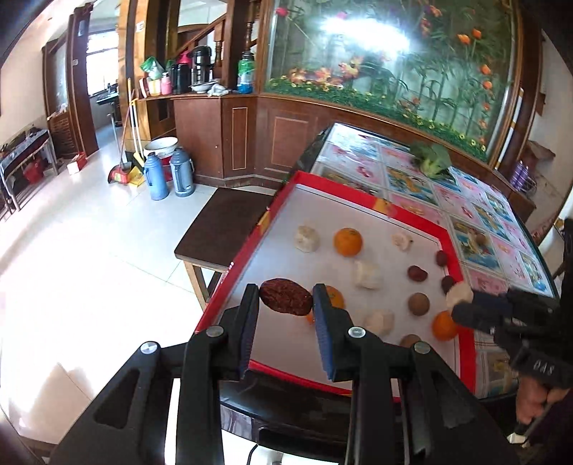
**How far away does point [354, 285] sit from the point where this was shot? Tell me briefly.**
The estimated depth of point [354, 285] from the camera is 212 mm.

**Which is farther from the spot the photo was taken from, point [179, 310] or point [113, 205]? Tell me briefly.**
Comparing how far point [179, 310] and point [113, 205] are from the camera, the farther is point [113, 205].

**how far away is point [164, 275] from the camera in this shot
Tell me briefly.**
The estimated depth of point [164, 275] from the camera is 1005 mm.

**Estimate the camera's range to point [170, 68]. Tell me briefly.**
Point [170, 68] is at a depth of 1014 mm.

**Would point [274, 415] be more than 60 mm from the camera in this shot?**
Yes

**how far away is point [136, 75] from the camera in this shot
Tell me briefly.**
Point [136, 75] appears at a camera distance of 1079 mm.

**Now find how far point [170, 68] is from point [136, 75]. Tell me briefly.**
The segment joining point [136, 75] and point [170, 68] has a length of 417 mm.

